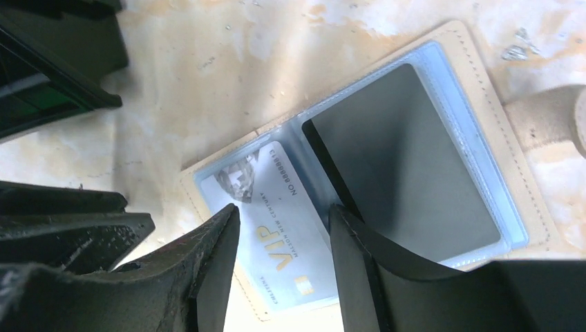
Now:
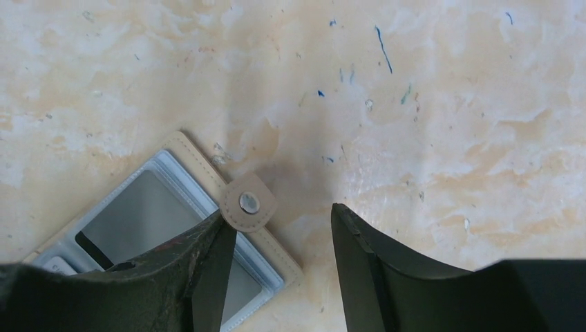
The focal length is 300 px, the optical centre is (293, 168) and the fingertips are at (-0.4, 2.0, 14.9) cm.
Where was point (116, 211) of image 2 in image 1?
[360, 104]
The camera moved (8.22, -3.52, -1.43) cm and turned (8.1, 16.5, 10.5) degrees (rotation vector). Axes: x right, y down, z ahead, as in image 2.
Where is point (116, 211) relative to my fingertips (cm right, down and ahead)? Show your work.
Same point in image 1: (360, 104)
Lens distortion: small
With the camera's turn undone = (360, 104) rotated by (-8.1, -16.5, -10.5) degrees = (264, 145)
Disparity in x = 264 − 116 = 148 px
Pixels from centre = 264 − 293 = -29 px
Depth = (focal length × move right − pixels from centre × move ahead) / disparity = (300 × 8.22 − (-29) × (-1.43)) / 148 = (2466 − 41.47) / 148 = 2424.53 / 148 = 16.4 cm
Right of the camera = (x − centre x) × depth / focal length = (116 − 293) × 16.4 / 300 = -9.7 cm
Down from the camera = (y − centre y) × depth / focal length = (211 − 168) × 16.4 / 300 = 2.4 cm
From the fingertips = (right, down, depth) − fingertips = (-9.7, 2.4, 16.4) − (-0.4, 2.0, 14.9) = (-9.3, 0.4, 1.5) cm
Between the fingers? no
